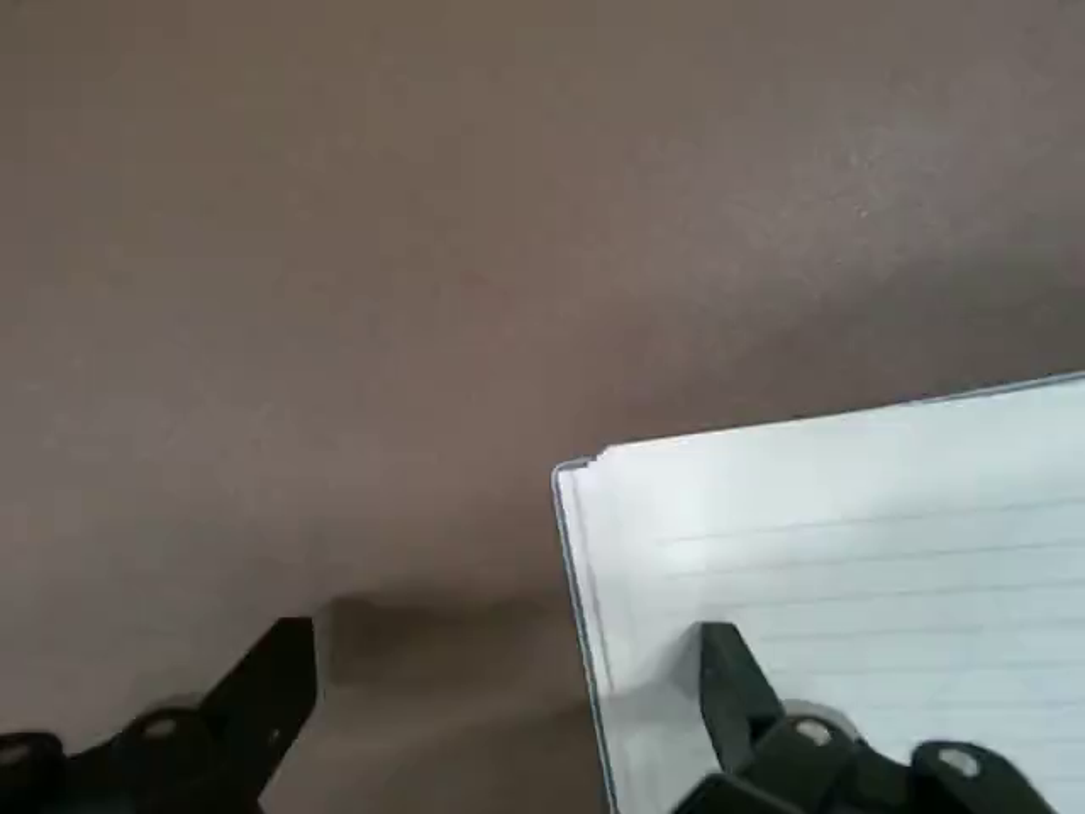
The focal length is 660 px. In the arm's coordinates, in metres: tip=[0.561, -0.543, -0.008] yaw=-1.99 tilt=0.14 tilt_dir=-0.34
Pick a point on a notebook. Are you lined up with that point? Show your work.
Notebook: at (890, 551)
Going straight down, the gripper lands at: (510, 629)
Gap right in the image ≈ 0.083 m
Gap up in the image ≈ 0.020 m
Image right, in the arm's axes = (cos(yaw), sin(yaw)) = (cos(-1.99), sin(-1.99)) = (-0.407, -0.913)
Image up, in the arm's axes = (-sin(yaw), cos(yaw)) = (0.913, -0.407)
Move = gap right · image right + gap up · image up = 0.083 · (-0.407, -0.913) + 0.020 · (0.913, -0.407) = (-0.016, -0.084) m
Target = tip + move = (0.561, -0.543) + (-0.016, -0.084) = (0.545, -0.627) m
Distance to move = √((-0.016)² + (-0.084)²) = 0.086 m
Lined up (within 0.02 m)? 0.086 ≥ 0.02, so no
